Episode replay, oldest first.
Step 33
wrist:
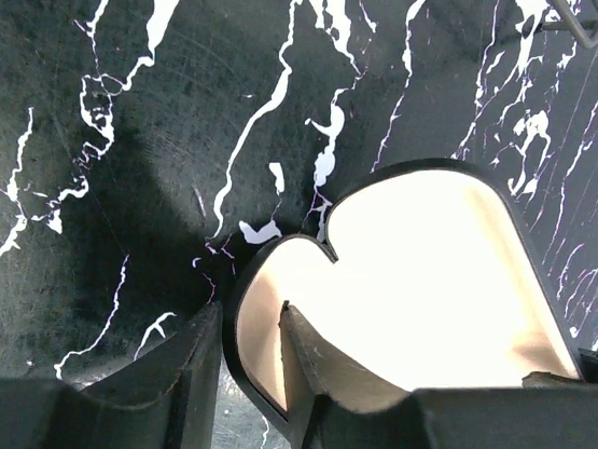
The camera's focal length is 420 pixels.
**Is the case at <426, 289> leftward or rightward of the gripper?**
right

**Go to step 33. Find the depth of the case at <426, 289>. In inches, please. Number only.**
6.3

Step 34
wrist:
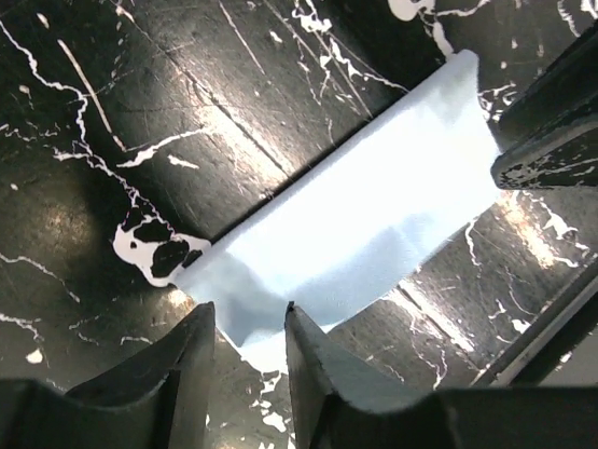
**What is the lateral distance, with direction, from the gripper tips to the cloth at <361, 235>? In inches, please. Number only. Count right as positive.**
1.8

